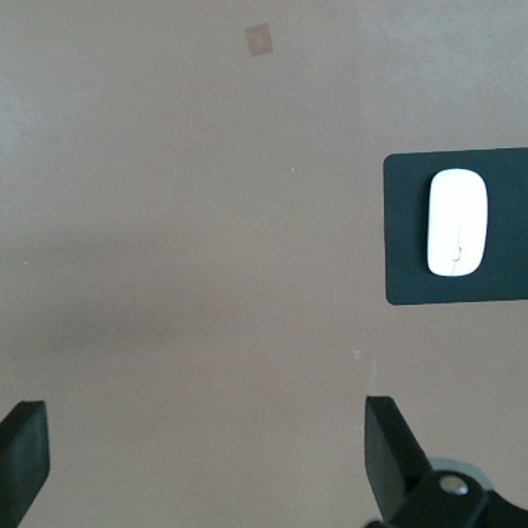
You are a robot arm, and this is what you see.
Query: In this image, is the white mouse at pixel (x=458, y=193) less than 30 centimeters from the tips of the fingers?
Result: no
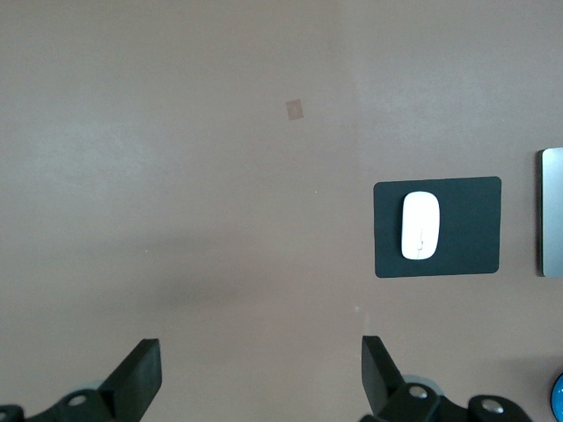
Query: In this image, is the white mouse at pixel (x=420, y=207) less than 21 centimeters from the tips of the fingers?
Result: no
